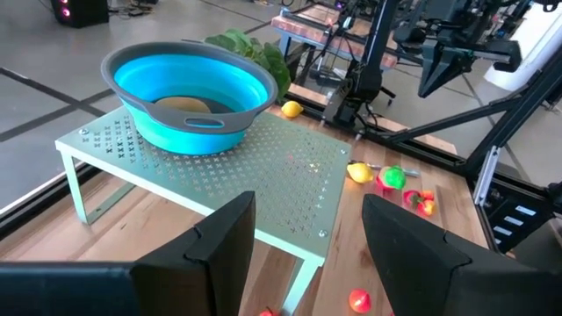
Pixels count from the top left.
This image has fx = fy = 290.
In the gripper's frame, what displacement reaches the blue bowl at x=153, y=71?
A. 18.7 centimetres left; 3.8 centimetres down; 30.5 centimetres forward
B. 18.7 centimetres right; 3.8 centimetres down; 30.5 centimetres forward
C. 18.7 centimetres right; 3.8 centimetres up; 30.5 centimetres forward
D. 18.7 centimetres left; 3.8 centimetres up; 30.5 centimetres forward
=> D
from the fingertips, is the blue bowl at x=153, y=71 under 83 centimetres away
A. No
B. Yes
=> B
